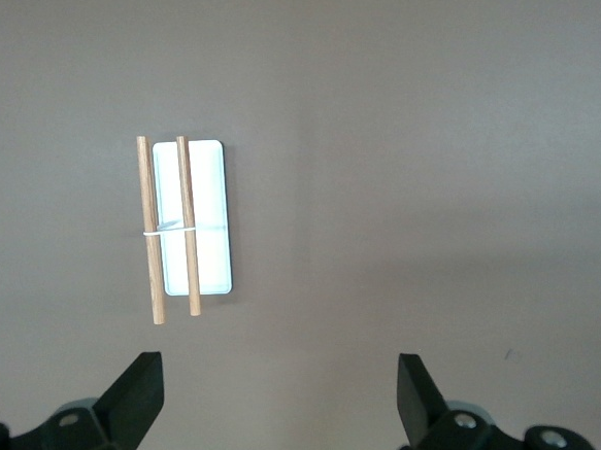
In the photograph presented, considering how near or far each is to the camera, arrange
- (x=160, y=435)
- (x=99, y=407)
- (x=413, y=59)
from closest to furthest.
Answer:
(x=99, y=407), (x=413, y=59), (x=160, y=435)

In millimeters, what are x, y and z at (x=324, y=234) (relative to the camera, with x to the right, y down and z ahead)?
(38, 15, 634)

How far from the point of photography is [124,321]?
0.659 m

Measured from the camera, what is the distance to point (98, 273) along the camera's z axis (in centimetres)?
65.0

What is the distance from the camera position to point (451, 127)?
0.611 m

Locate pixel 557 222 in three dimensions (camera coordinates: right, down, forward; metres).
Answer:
(0.407, -0.003, 0.623)

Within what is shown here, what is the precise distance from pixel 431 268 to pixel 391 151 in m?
0.196

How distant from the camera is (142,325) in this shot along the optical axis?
659 mm

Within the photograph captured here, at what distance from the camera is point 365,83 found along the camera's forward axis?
0.606m

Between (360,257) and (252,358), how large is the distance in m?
0.245

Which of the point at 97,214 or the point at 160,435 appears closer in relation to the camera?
the point at 97,214

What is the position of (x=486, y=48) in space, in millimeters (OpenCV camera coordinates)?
(280, -266, 596)

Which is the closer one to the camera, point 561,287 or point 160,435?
point 561,287

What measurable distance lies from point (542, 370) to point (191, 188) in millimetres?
630

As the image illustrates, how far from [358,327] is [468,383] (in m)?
0.209

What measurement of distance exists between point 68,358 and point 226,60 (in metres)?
0.553

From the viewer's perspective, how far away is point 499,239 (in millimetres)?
628

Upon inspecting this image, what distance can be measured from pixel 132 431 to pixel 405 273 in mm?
558

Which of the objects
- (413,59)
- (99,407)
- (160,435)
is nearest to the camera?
(99,407)

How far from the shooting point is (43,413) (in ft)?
2.231

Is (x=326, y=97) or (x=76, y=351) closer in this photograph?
(x=326, y=97)

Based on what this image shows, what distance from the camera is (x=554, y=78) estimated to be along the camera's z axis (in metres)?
0.599

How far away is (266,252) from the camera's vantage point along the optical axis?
640 mm
